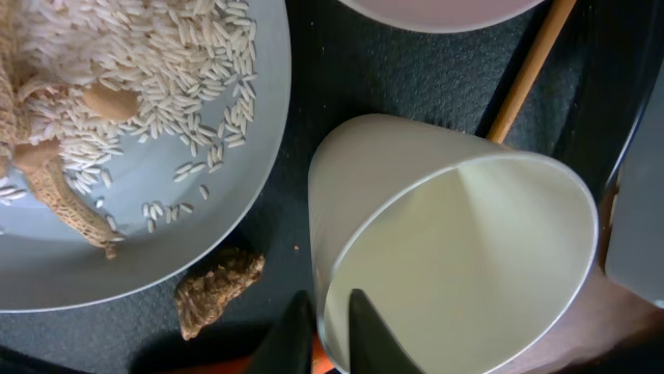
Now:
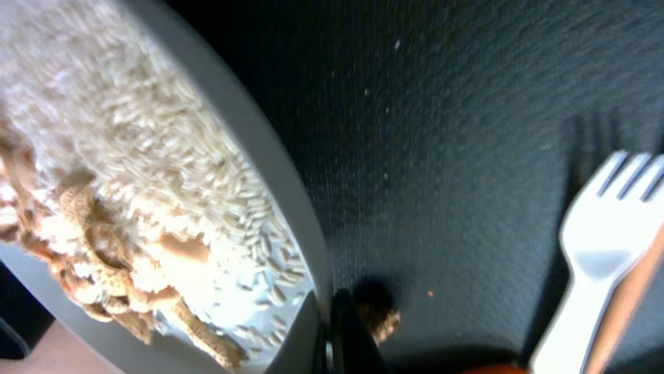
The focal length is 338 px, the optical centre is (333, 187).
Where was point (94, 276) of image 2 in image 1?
out of view
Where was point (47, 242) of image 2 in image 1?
out of view
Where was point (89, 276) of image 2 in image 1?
out of view
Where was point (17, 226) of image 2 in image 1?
out of view
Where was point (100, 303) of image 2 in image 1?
out of view
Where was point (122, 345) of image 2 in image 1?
out of view
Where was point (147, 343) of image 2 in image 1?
out of view
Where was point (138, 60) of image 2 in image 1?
out of view
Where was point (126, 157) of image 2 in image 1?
out of view
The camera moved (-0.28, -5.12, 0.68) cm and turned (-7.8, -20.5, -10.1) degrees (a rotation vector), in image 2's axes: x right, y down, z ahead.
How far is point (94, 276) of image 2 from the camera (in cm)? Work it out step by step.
Match in image 1: out of view, so can't triangulate
Depth ≈ 13.1 cm
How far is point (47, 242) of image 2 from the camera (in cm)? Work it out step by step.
Match in image 1: out of view, so can't triangulate
Depth ≈ 13.0 cm
